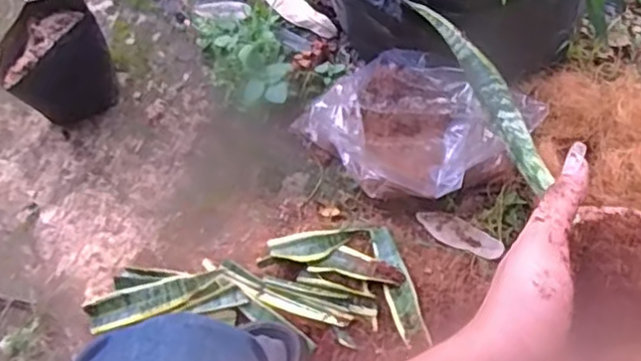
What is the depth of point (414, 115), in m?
0.822
